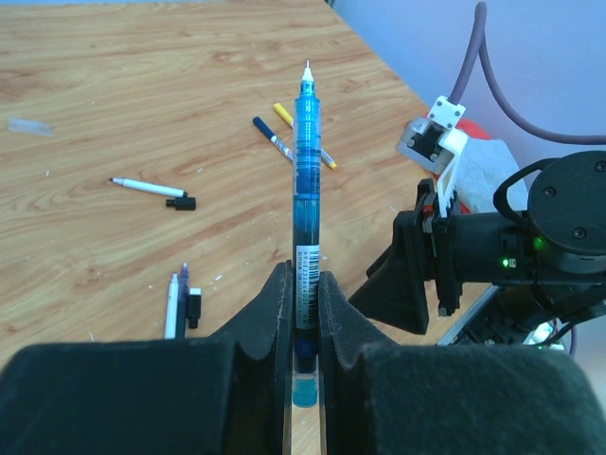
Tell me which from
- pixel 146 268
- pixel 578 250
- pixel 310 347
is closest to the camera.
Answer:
pixel 310 347

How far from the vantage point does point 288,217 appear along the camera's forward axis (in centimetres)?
48.7

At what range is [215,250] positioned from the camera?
0.425 m

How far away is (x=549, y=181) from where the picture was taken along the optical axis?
0.200m

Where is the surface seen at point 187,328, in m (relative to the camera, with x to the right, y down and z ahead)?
(-0.121, 0.097, 0.368)

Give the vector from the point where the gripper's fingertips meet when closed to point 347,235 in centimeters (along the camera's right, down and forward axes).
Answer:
(5.3, -1.2, 35.7)

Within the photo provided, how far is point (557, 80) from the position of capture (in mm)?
639

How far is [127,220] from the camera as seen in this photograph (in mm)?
406

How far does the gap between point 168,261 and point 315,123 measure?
32.0 centimetres

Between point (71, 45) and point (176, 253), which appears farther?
point (71, 45)

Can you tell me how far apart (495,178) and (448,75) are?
10.78 inches

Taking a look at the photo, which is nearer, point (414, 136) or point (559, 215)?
point (559, 215)

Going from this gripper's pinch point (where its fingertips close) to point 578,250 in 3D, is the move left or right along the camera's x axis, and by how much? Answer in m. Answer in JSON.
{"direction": "right", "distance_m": 0.141}

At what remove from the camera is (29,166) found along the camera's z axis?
398 mm

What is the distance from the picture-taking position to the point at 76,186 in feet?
1.329

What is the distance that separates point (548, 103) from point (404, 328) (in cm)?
58.7

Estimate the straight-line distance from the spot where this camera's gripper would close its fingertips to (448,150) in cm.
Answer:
16.8

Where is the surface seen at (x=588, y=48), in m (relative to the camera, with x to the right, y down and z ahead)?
(0.455, -0.296, 0.594)

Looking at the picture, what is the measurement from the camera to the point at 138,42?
56.1cm

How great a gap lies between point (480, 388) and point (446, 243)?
10.03 inches

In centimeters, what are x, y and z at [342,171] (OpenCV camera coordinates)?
(5.2, -9.2, 57.1)

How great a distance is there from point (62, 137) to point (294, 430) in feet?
1.368

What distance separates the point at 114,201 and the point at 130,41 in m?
0.297

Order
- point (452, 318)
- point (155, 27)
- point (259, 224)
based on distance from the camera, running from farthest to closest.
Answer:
point (155, 27)
point (452, 318)
point (259, 224)

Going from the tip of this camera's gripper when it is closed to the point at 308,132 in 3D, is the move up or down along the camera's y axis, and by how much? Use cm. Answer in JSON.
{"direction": "up", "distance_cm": 5.2}

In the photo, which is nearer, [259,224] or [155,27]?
[259,224]

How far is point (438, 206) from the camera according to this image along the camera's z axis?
280 mm
